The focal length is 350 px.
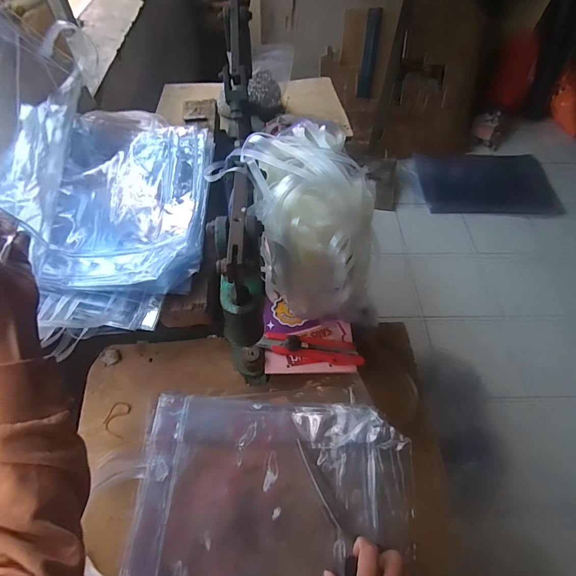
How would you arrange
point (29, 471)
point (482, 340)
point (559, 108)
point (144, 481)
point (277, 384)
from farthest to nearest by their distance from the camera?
point (559, 108)
point (482, 340)
point (277, 384)
point (144, 481)
point (29, 471)

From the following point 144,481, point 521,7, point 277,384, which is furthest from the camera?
point 521,7

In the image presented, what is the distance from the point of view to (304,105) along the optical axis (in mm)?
853

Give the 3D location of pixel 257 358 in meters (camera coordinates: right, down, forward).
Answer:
(-0.041, 0.094, 0.465)

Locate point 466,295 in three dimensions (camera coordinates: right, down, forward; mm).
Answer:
(748, 31, 1464)

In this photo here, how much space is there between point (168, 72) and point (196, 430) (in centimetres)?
150.5

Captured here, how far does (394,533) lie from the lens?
411 millimetres

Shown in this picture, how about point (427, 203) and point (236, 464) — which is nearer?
point (236, 464)

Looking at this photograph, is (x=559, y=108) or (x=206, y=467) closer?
(x=206, y=467)

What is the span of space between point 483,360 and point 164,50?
1.77 m

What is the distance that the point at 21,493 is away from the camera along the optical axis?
28.5cm

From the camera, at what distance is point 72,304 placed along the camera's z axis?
0.43 meters

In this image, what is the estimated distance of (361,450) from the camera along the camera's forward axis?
44.1 cm

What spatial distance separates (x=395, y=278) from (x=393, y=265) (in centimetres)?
6.0

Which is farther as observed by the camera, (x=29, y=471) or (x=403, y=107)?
(x=403, y=107)

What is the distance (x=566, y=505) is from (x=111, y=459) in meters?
1.28

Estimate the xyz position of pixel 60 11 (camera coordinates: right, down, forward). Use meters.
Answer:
(-0.557, -0.679, 0.855)

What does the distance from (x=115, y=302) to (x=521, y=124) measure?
258.8 cm

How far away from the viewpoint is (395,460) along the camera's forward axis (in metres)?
0.45

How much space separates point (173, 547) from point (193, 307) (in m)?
0.28

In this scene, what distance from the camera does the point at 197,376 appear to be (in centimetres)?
49.6

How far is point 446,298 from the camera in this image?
1.47m

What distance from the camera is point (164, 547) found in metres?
0.38
